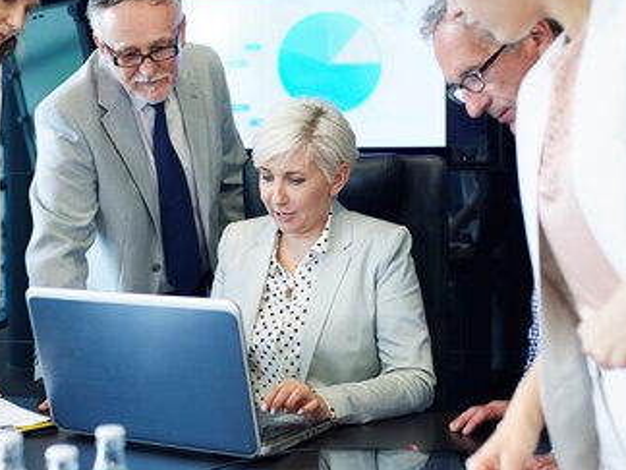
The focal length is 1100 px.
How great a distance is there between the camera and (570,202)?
1139 mm

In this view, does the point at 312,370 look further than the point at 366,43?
No

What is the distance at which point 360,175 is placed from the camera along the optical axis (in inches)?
92.4

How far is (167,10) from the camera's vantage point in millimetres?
2288

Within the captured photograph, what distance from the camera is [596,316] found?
1.05 metres

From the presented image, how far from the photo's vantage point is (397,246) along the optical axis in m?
2.15

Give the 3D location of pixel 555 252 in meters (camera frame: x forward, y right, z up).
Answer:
(1.20, 0.26, -0.02)

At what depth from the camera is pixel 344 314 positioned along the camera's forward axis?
2114 mm

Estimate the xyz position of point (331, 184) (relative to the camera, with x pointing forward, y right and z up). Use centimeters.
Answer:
(226, 4, 10)

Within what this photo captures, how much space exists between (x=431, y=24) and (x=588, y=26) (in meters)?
0.89

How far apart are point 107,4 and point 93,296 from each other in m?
0.95

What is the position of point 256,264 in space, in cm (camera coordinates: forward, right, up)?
(225, -12, -6)

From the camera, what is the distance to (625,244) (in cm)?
105

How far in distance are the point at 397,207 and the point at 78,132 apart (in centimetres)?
71

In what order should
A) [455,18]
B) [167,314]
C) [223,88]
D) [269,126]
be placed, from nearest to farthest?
[167,314], [455,18], [269,126], [223,88]

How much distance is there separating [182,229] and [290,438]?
935 millimetres

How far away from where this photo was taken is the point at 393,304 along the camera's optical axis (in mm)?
2109

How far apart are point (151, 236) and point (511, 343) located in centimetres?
151

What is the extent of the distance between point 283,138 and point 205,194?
36 centimetres

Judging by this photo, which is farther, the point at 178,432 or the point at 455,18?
the point at 455,18

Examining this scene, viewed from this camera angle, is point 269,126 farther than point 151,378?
Yes

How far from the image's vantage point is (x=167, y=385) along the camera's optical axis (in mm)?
1545

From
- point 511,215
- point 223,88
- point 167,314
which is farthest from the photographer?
point 511,215
